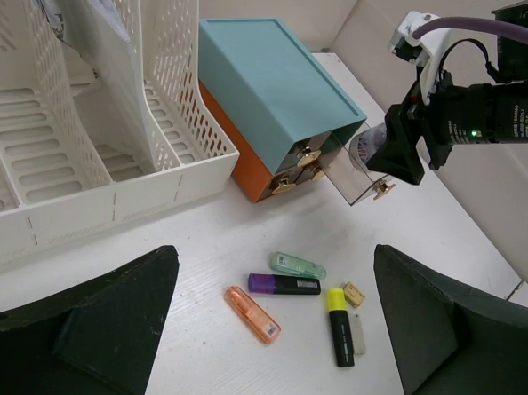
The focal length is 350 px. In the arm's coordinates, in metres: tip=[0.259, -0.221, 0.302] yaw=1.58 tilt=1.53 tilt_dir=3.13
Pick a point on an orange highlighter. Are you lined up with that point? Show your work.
Orange highlighter: at (265, 328)
Going straight down, the gripper lands at: (171, 381)
Offset right in the image ≈ 0.099 m
Offset up in the image ≈ 0.066 m
Image right, in the arm's axes = (cos(yaw), sin(yaw)) = (cos(1.58), sin(1.58)) = (-0.009, 1.000)
Image up, in the arm's axes = (-sin(yaw), cos(yaw)) = (-1.000, -0.009)
Move = offset right · image right + offset up · image up = 0.099 · (-0.009, 1.000) + 0.066 · (-1.000, -0.009) = (-0.067, 0.098) m
Goal = tip + move = (0.259, -0.221) + (-0.067, 0.098) = (0.192, -0.123) m
Distance to move = √((-0.067)² + 0.098²) = 0.119 m
Lined up (within 0.02 m)? 0.119 ≥ 0.02, so no
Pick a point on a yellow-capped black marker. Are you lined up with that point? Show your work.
Yellow-capped black marker: at (336, 302)
Going straight down, the gripper lands at: (171, 381)
Offset right in the image ≈ 0.202 m
Offset up in the image ≈ 0.116 m
Image right, in the arm's axes = (cos(yaw), sin(yaw)) = (cos(1.58), sin(1.58)) = (-0.009, 1.000)
Image up, in the arm's axes = (-sin(yaw), cos(yaw)) = (-1.000, -0.009)
Move = offset right · image right + offset up · image up = 0.202 · (-0.009, 1.000) + 0.116 · (-1.000, -0.009) = (-0.118, 0.201) m
Goal = tip + move = (0.259, -0.221) + (-0.118, 0.201) = (0.141, -0.020) m
Distance to move = √((-0.118)² + 0.201²) = 0.233 m
Lined up (within 0.02 m)? 0.233 ≥ 0.02, so no
